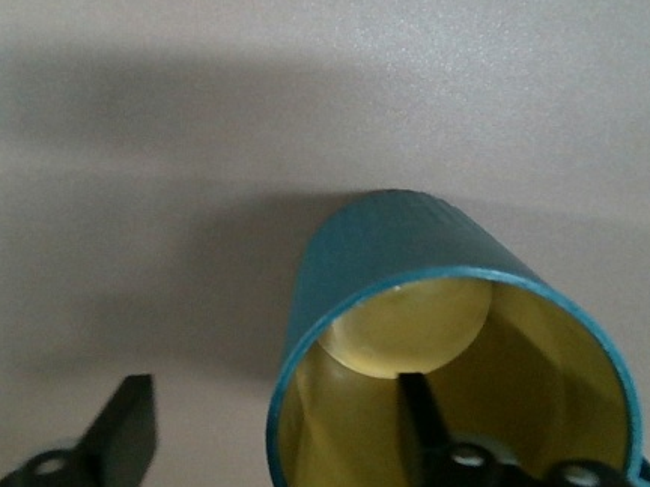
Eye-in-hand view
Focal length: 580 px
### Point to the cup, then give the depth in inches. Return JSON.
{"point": [453, 347], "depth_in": 8.6}

